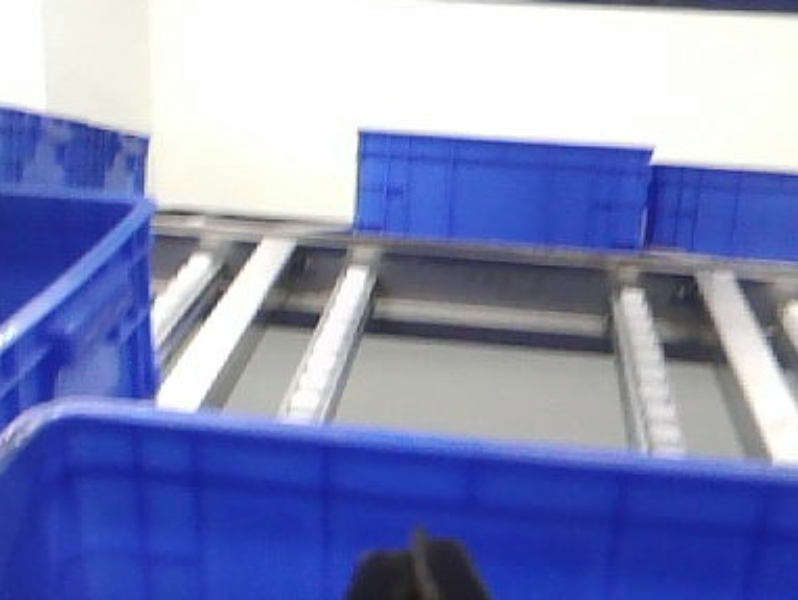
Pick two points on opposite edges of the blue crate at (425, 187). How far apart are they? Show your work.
Actual size ≈ 41.9 cm
Opposite edges: (359, 182), (647, 200)
Apparent size = sqrt((647 - 359)^2 + (200 - 182)^2) = 289 px
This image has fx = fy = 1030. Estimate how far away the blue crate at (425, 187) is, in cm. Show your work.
Depth = focal length * actual size / apparent size = 1030 * 41.9 / 289 = 149.3 cm
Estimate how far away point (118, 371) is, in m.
0.753
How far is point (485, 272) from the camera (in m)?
1.153
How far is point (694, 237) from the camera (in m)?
1.804
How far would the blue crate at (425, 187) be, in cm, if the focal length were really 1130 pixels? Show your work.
Depth = focal length * actual size / apparent size = 1130 * 41.9 / 289 = 163.8 cm
